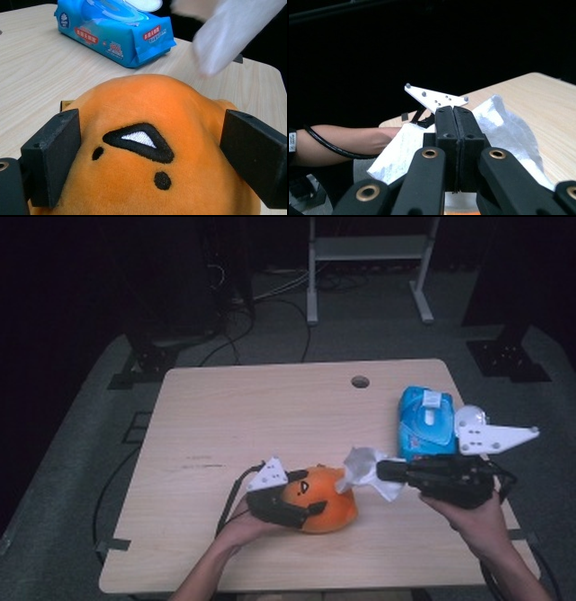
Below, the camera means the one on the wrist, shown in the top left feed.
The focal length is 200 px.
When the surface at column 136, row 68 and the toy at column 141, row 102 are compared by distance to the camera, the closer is the toy at column 141, row 102.
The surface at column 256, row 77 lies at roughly 366 millimeters from the camera.
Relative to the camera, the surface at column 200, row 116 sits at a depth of 105 millimeters.
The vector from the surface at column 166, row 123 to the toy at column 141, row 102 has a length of 16 millimeters.
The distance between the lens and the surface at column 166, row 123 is 89 millimeters.
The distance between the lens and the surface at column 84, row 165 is 80 millimeters.
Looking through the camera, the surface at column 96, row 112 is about 98 millimeters away.
